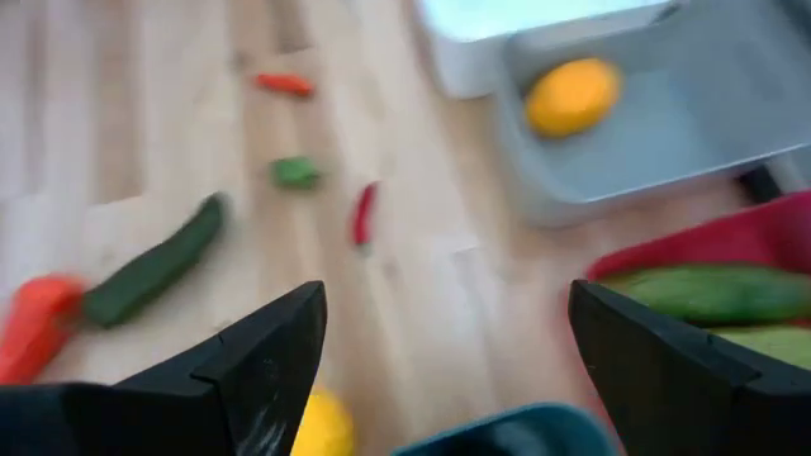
Q: To push the red chili at (280, 82) toward the gripper, which side of it should your hand go on, left or right, as seen from the camera?
A: left
Q: Would it be false to say the red chili at (280, 82) is to the left of the yellow lemon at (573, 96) from the camera's view?
A: no
